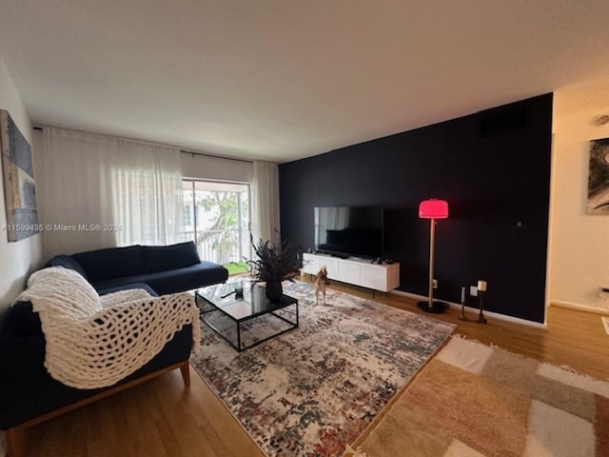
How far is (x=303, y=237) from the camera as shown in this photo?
17.5 ft

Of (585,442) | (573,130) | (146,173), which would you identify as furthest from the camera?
(146,173)

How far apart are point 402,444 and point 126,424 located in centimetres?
167

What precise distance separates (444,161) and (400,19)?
2.21 m

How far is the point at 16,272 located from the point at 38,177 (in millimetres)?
2001

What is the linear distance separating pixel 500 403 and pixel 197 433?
195 centimetres

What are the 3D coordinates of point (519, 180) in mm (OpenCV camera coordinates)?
(2381, -533, 2670)

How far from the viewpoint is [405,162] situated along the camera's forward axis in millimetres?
3582

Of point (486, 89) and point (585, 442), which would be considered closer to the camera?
point (585, 442)

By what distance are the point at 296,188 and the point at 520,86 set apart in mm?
3859

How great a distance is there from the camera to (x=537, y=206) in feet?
8.41

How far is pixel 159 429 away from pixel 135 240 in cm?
318

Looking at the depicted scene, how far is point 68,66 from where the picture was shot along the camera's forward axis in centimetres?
186

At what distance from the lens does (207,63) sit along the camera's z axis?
1.86 meters

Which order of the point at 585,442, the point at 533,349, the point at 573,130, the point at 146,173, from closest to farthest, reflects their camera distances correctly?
the point at 585,442 < the point at 533,349 < the point at 573,130 < the point at 146,173

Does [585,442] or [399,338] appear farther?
[399,338]

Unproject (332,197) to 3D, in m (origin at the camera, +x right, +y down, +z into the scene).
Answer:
(0.54, -0.59, 4.62)

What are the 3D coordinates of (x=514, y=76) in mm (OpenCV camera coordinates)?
(1839, -1331, 2109)

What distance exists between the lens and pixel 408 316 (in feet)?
9.63

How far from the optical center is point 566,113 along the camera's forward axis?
2.98 metres

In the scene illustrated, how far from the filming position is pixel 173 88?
2.21 m

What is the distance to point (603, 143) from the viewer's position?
286 centimetres
